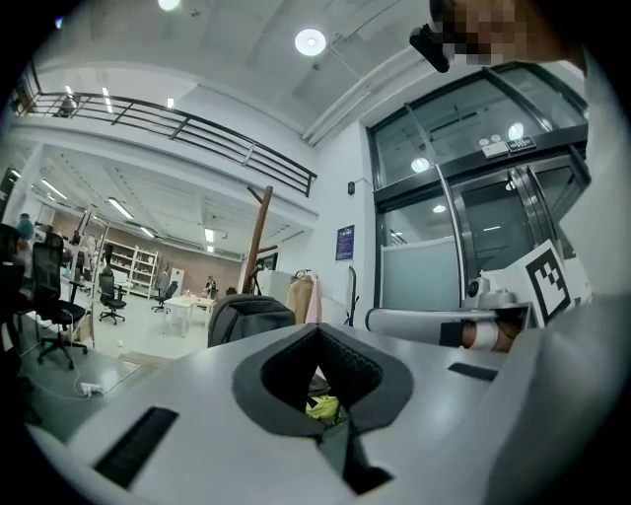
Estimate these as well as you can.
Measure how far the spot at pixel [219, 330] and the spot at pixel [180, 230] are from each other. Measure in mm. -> Estimated: 5734 millimetres.
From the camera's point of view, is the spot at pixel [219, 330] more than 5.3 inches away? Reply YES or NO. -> YES
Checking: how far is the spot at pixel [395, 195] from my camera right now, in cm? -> Somewhere near 178.9 centimetres.
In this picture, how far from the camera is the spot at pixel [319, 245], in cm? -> About 239.8 centimetres.
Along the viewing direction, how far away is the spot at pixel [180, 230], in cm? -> Looks like 399.0 centimetres.
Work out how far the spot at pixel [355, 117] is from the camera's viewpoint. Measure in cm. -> 244.2 centimetres.
